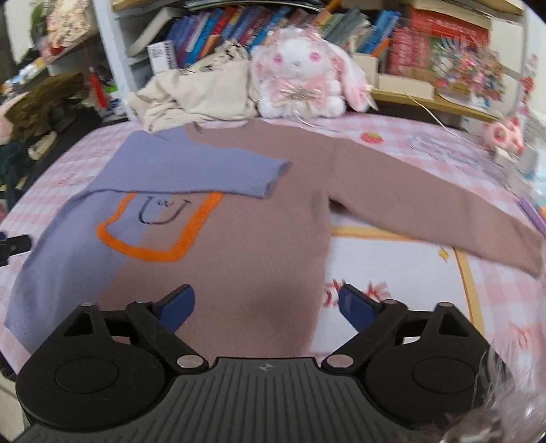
Checking: how far is the crumpled cream garment at pixel (x=201, y=95) from my camera right now? Answer in a sentence. I'd say 455 millimetres.
Estimate the distance between the camera and the bookshelf at pixel (x=392, y=30). Answer in a sentence. The bookshelf at pixel (x=392, y=30) sits about 348 millimetres away.
please estimate depth for the brown sleeve at pixel (x=426, y=208)
Tell me briefly. Estimated at 242 millimetres.
Please tell me whether point (x=429, y=320) or the pink checked cloth at pixel (x=409, y=283) is farther from the camera. Answer in a sentence. The pink checked cloth at pixel (x=409, y=283) is further away.
What distance separates point (x=384, y=83) from the camera? Tell me briefly. Somewhere near 408 millimetres.
Quick one: depth of point (x=375, y=273)? Tell me briefly. Estimated at 202 millimetres.
Is distance camera to point (x=378, y=39) smaller than 900 millimetres? (Y/N) Y
